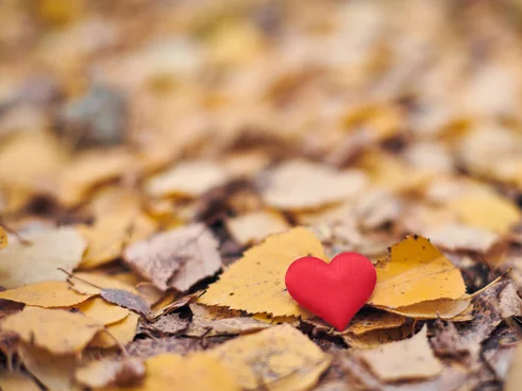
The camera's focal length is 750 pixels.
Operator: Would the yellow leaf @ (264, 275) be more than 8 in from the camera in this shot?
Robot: yes
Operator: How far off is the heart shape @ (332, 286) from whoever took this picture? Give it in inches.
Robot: about 9.9 in
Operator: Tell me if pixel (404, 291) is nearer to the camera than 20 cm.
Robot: no
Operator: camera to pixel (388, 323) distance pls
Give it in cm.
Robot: about 25.8 cm
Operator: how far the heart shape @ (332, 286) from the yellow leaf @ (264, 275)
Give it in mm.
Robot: about 32 mm
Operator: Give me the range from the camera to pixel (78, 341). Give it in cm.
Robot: about 24.1 cm
